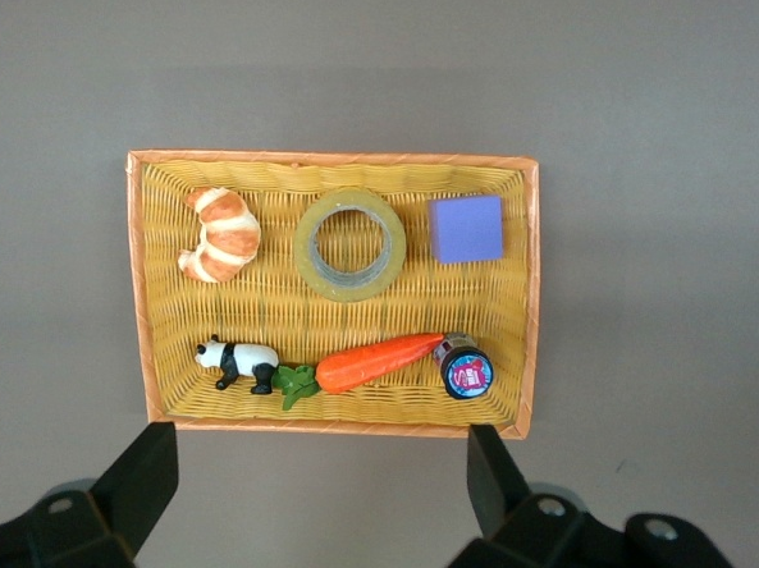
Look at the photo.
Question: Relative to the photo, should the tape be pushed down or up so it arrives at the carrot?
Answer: down

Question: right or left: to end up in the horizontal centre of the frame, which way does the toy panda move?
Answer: right

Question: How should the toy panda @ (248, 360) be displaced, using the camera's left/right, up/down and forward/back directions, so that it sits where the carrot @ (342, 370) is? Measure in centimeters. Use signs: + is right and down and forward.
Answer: 10.1, 0.8, -1.2

